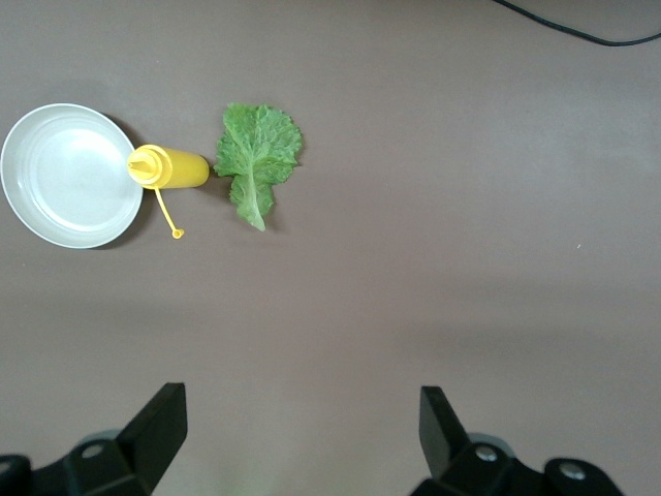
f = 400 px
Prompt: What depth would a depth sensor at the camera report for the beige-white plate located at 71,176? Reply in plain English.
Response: Estimated at 56.9 cm.

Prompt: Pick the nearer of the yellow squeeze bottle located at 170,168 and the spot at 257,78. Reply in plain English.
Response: Closer: the yellow squeeze bottle located at 170,168

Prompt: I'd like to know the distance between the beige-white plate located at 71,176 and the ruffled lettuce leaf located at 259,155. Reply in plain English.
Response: 27.8 cm or so.

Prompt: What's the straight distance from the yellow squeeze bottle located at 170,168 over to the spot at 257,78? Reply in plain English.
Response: That's roughly 19.7 cm.

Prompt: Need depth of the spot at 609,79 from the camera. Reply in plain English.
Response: That's 53.7 cm.

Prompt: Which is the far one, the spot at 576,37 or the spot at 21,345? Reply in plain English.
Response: Looks like the spot at 21,345.

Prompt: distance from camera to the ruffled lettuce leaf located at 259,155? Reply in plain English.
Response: Somewhere near 54.3 cm.

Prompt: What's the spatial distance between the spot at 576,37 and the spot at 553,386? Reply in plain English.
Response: approx 50.4 cm

